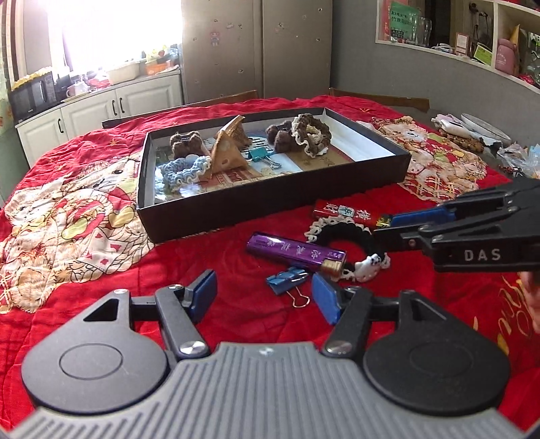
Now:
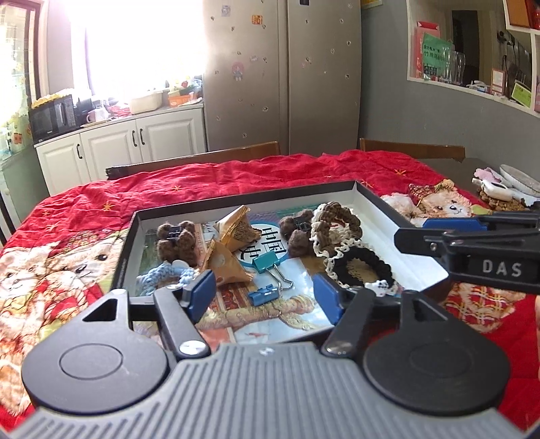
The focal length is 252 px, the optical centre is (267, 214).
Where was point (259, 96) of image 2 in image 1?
[235, 59]
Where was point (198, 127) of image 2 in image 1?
[176, 93]
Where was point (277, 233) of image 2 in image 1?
[265, 140]
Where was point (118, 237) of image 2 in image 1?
[129, 159]
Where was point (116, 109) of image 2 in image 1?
[95, 82]
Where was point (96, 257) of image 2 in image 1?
[113, 172]
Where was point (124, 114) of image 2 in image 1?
[103, 86]
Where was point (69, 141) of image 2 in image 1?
[50, 117]
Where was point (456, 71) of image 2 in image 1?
[423, 35]
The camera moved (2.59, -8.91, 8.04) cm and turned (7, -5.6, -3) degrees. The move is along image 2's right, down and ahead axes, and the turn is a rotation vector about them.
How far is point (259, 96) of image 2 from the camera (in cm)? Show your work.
Match in image 1: (235, 59)
Lens distortion: too large to triangulate
Depth ≈ 121.2 cm
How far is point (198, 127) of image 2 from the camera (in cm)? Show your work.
Match in image 1: (176, 93)
Lens distortion: too large to triangulate
Depth ≈ 154.7 cm
